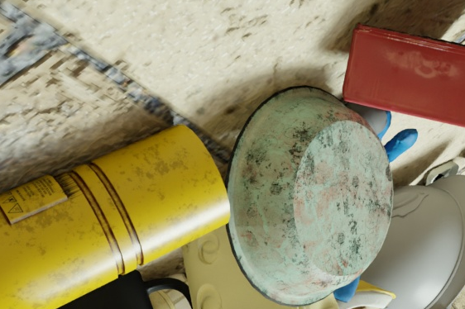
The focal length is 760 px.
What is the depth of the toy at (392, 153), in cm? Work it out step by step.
Edge pixels: (363, 106), (348, 300)
Real size ≈ 18.2 cm
Size in the image = √((363 − 348)² + (300 − 106)²) = 195 px
Distance from the camera = focal length × real size ÷ size in the image = 760 × 18.2 ÷ 195 = 70.9 cm
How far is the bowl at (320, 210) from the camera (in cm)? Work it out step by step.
Edge pixels: (309, 86), (309, 304)
Real size ≈ 15.4 cm
Size in the image = 304 − 86 = 218 px
Distance from the camera = focal length × real size ÷ size in the image = 760 × 15.4 ÷ 218 = 53.7 cm
